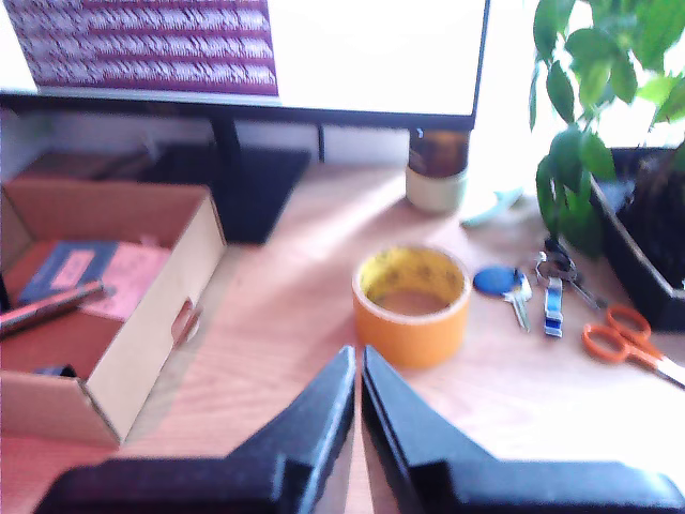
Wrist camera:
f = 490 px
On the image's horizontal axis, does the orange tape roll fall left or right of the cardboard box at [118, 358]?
right
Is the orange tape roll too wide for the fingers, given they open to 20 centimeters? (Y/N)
N
